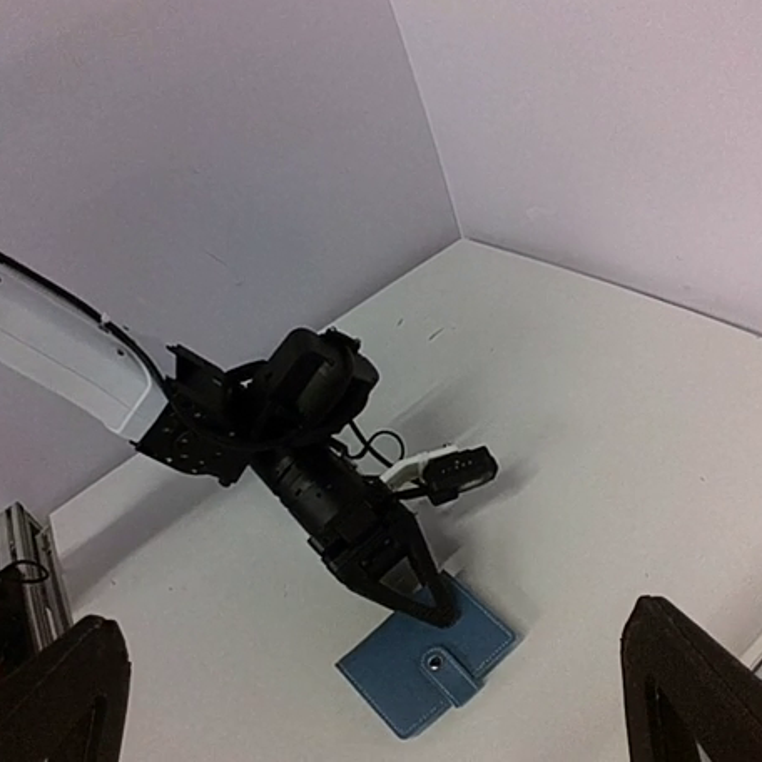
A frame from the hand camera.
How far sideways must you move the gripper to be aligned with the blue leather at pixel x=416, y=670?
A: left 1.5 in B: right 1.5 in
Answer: B: right 1.5 in
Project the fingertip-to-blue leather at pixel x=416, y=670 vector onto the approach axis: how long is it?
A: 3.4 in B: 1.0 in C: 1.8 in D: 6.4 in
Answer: D: 6.4 in
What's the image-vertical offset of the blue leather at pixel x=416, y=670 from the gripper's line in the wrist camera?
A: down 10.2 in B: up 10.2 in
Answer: A: down 10.2 in
